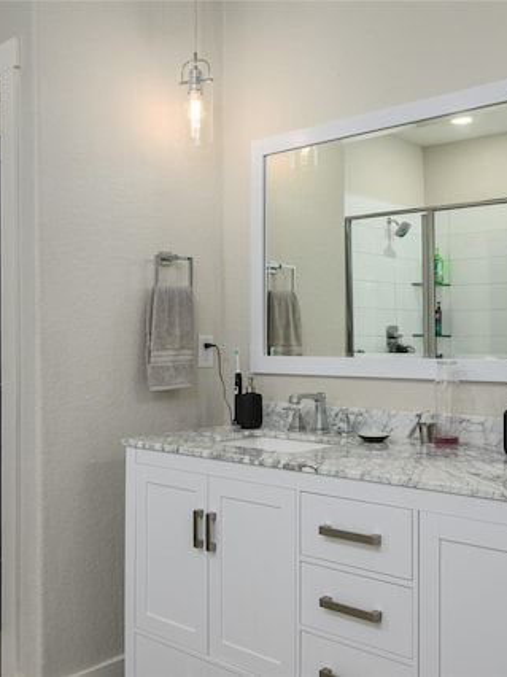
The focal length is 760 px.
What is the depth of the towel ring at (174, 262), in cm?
279.3
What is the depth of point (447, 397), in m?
2.352
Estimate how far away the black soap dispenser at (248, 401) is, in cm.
271.7
